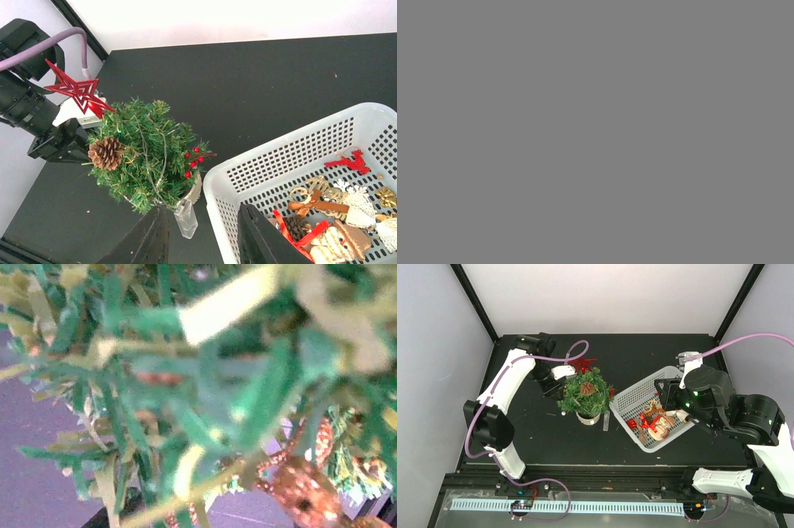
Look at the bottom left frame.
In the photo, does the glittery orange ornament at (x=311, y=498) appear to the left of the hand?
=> no
